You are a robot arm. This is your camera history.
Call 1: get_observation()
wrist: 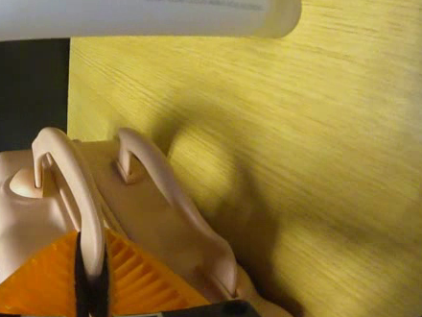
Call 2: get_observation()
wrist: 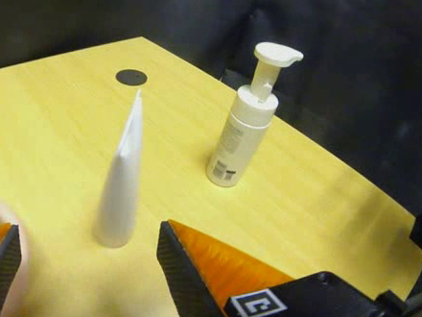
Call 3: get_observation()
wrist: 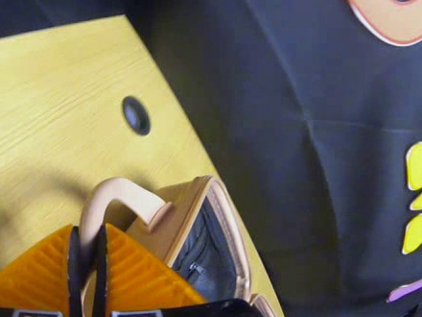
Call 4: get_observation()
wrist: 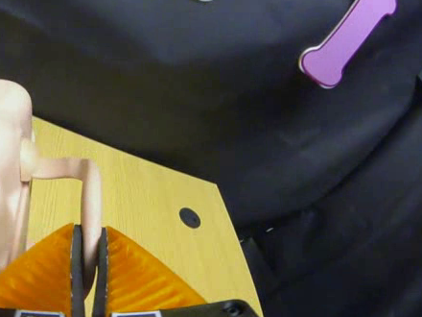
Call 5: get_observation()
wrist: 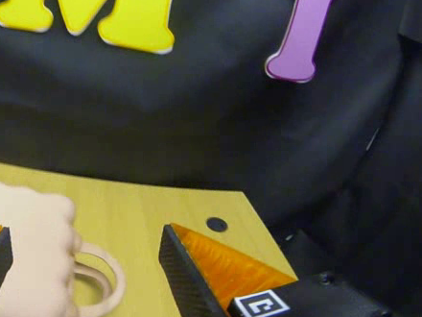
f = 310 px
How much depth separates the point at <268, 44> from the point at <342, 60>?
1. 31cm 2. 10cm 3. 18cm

2

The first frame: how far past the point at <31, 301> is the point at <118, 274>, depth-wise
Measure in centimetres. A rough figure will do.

3cm

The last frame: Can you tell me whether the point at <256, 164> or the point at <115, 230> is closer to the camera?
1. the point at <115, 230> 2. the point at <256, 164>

1

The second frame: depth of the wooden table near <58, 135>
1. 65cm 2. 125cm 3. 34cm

3

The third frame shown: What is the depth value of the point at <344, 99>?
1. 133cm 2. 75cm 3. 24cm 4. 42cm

4

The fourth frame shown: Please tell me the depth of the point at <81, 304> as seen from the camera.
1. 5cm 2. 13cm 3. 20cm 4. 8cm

4

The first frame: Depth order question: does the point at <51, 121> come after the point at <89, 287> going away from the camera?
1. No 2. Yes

2

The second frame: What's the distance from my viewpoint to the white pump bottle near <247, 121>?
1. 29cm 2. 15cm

1

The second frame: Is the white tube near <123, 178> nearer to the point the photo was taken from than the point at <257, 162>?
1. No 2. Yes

2

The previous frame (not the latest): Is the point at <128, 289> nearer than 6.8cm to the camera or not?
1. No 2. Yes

1

